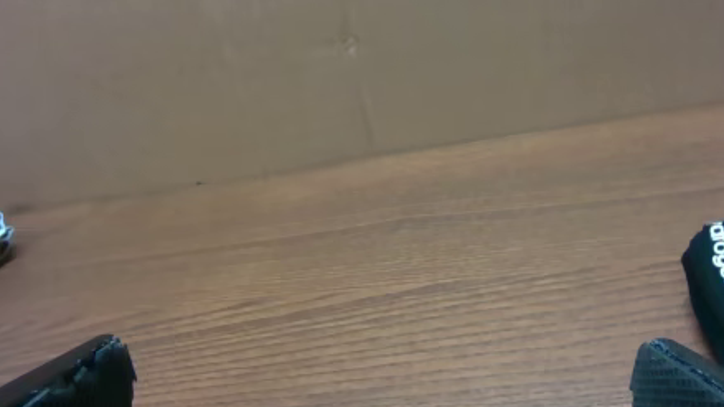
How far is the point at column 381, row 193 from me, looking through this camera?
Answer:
57.0 cm
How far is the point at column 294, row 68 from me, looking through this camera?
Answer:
62.1 cm
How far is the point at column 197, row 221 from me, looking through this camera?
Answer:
62.5 cm
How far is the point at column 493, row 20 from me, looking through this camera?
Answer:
55.9 cm
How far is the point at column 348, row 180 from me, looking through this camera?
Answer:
62.1 cm
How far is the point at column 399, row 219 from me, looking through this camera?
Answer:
51.4 cm
